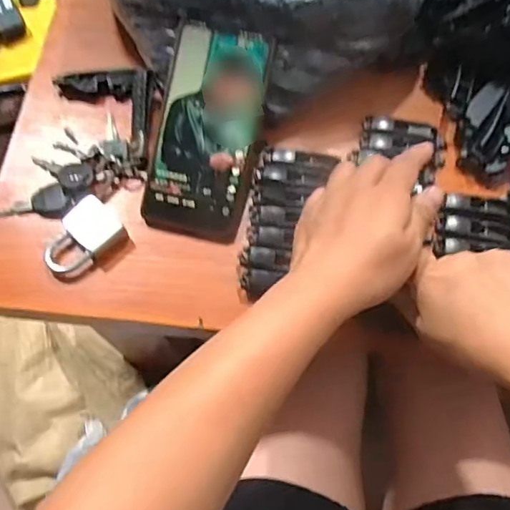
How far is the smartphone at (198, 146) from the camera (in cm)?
42.8
